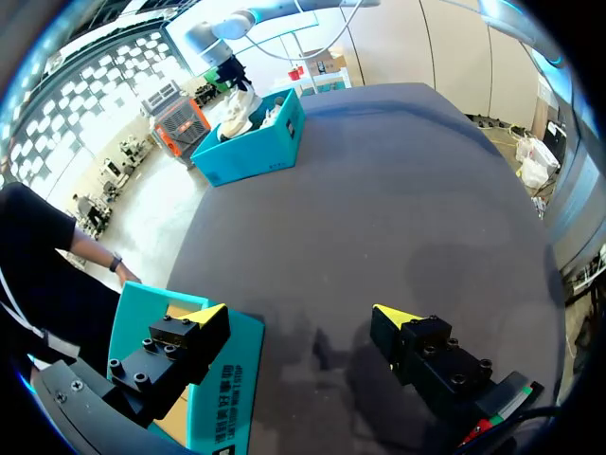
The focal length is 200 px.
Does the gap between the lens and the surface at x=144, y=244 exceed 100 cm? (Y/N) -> Y
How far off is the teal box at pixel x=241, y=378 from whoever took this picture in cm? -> 23.1 cm
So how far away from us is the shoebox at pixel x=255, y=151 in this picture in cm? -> 50.4 cm
